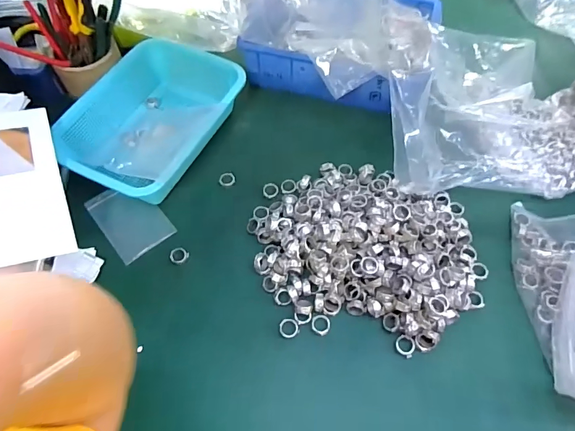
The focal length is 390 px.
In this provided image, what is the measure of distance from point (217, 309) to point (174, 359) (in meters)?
0.08

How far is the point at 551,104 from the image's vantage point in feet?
2.02

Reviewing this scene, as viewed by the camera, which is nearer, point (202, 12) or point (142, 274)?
point (142, 274)

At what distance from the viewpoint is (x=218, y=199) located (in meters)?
0.56

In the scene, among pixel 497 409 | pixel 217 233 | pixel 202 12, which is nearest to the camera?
pixel 497 409

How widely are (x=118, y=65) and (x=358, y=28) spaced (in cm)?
37.5

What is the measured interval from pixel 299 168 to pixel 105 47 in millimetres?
341

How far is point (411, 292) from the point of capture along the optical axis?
0.45 metres

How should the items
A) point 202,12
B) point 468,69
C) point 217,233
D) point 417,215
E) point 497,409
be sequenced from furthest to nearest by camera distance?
point 202,12 > point 468,69 > point 217,233 > point 417,215 > point 497,409

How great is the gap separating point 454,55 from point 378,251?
1.078ft

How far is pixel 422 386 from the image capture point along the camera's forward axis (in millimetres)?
438

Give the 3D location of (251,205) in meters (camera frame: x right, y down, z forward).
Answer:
(-0.051, -0.014, 0.559)

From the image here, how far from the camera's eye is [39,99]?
24.69 inches

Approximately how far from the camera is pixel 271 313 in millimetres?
478

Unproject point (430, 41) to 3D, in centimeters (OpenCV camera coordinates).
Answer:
(20.9, -25.6, 58.6)

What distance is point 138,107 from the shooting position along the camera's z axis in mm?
640

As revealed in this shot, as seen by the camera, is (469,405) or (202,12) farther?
(202,12)

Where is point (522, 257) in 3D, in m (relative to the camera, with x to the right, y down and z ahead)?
(0.304, 0.055, 0.509)

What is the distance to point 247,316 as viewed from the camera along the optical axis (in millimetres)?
481

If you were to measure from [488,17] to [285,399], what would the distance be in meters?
0.77

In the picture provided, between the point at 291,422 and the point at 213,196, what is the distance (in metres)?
0.31

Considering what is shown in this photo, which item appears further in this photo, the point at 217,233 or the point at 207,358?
the point at 217,233

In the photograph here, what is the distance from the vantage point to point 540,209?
57.0cm
